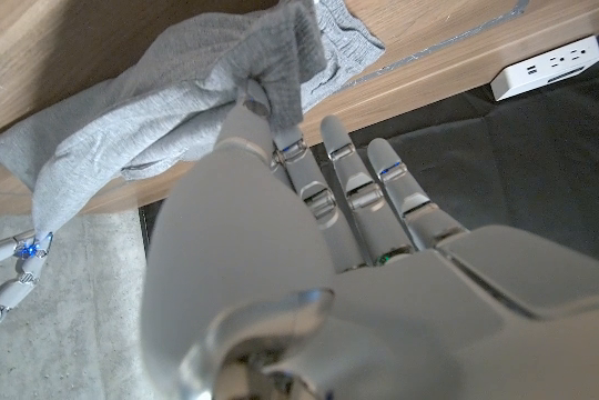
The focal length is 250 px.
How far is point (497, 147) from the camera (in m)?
0.577
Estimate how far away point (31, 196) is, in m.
0.645
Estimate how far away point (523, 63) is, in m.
0.506
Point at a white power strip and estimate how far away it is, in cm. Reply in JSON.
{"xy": [559, 65], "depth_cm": 48.7}
